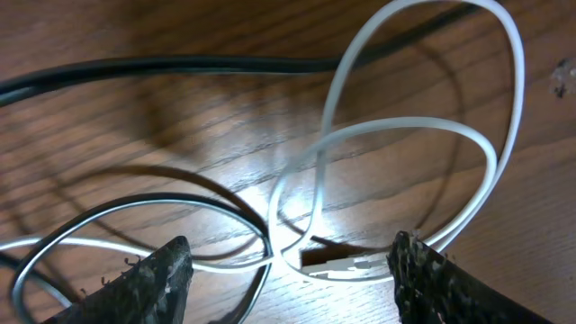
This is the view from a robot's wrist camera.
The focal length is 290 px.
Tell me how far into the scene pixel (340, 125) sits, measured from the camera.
12.3 centimeters.
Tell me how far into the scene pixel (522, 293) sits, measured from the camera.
17.2 centimeters.
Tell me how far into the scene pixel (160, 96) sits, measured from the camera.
11.2 centimeters.
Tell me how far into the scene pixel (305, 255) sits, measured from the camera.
14.6 centimeters.
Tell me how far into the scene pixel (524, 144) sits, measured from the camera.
13.4 centimeters.
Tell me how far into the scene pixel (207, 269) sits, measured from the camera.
14.2 centimeters.
